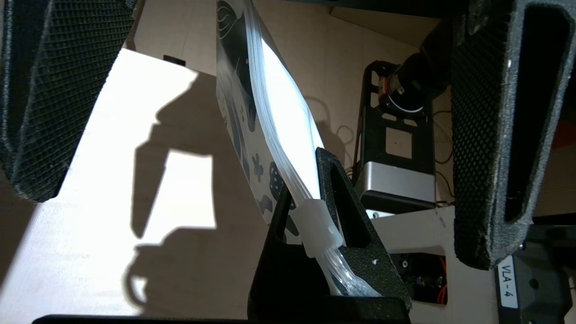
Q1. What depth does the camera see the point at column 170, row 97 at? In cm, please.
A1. 28.6 cm

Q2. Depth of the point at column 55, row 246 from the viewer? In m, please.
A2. 0.225 m

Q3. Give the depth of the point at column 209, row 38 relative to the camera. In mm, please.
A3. 1223 mm

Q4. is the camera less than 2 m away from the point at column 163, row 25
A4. yep

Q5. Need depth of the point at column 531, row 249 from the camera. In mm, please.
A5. 237 mm

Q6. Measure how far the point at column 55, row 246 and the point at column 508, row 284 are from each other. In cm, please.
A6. 35.9 cm

